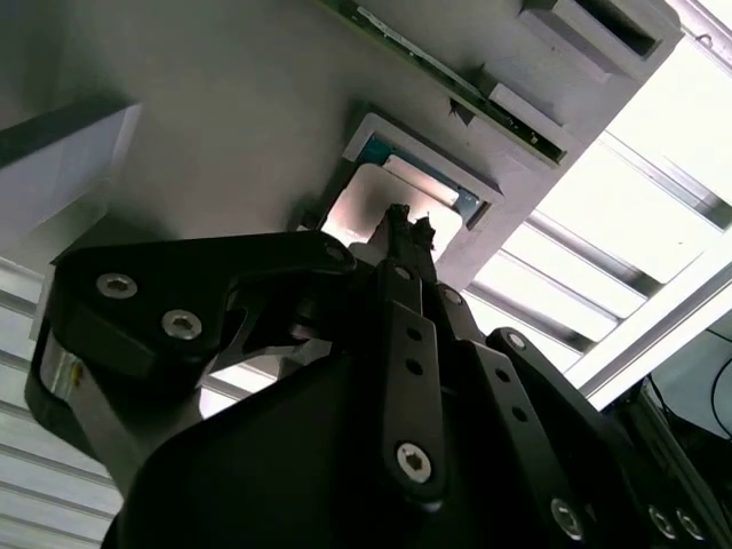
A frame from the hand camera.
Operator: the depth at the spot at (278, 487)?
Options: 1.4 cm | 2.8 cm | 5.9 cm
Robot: 5.9 cm
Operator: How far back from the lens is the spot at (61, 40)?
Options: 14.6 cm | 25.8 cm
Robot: 14.6 cm
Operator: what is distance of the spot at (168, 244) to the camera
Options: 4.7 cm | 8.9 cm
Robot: 8.9 cm
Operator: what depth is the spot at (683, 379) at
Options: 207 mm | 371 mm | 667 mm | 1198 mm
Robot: 1198 mm
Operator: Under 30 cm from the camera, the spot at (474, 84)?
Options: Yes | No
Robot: Yes
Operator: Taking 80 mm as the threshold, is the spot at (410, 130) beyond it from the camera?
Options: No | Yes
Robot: Yes
